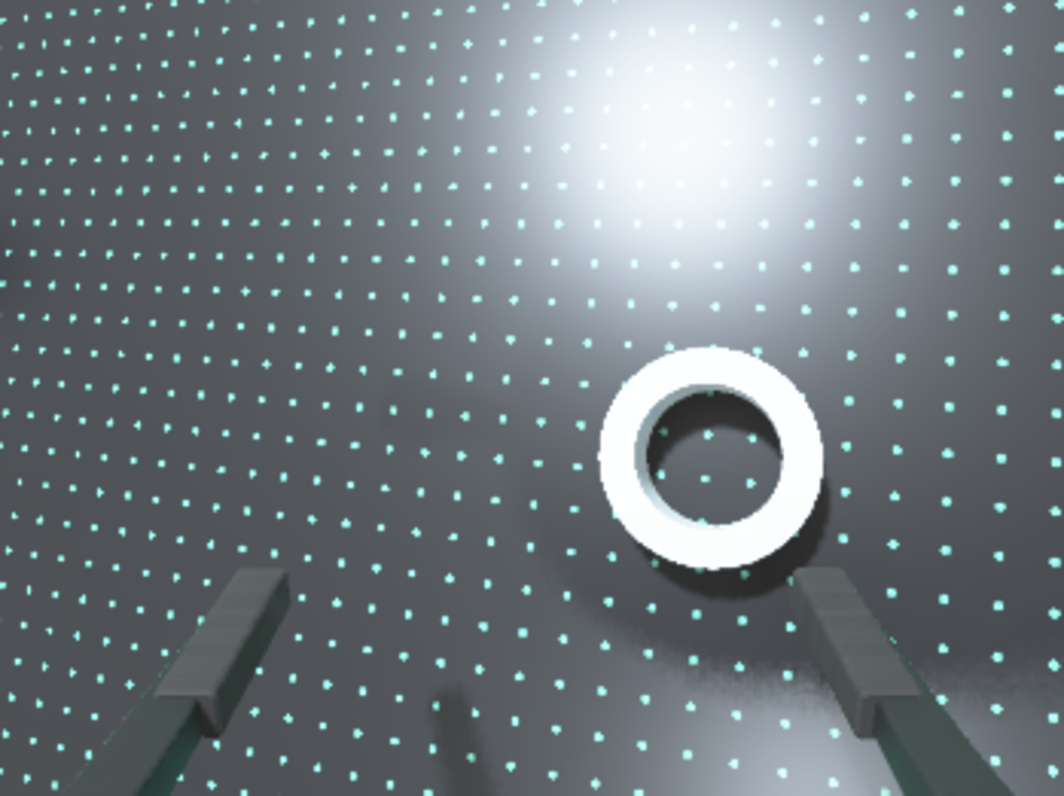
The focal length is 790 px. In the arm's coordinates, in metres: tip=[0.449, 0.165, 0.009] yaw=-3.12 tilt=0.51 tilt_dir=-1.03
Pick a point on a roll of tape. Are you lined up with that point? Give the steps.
Roll of tape: pixel (629, 455)
Spot straight below the gripper: (607, 553)
Gap right in the picture ≈ 0.008 m
Gap up in the picture ≈ 0.023 m
Picture right, in the arm's axes = (cos(yaw), sin(yaw)) = (cos(-3.12), sin(-3.12)) = (-1.000, -0.022)
Picture up, in the arm's axes = (-sin(yaw), cos(yaw)) = (0.022, -1.000)
Move = gap right × picture right + gap up × picture up = 0.008 × (-1.000, -0.022) + 0.023 × (0.022, -1.000) = (-0.007, -0.023) m
Target = tip + move = (0.449, 0.165) + (-0.007, -0.023) = (0.442, 0.142) m
Length of the move = √((-0.007)² + (-0.023)²) = 0.024 m
Lined up (within 0.02 m)? 0.024 ≥ 0.02, so no
